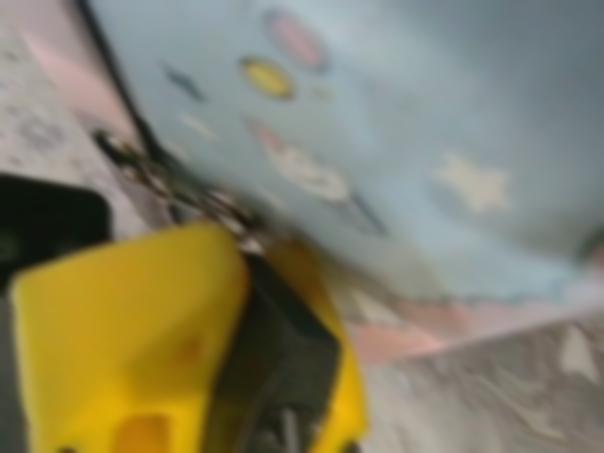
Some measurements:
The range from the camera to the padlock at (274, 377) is 4 in.
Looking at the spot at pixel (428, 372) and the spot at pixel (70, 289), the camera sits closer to the spot at pixel (70, 289).
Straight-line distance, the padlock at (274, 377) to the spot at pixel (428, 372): 12 in.
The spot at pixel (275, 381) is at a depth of 4 in.
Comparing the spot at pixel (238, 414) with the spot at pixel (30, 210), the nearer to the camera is the spot at pixel (238, 414).
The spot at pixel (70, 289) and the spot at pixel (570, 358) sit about 7 in from each other.
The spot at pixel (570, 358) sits 9 in from the camera.
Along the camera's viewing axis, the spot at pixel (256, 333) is 4 in out.
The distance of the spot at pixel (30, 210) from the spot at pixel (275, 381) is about 4 in.
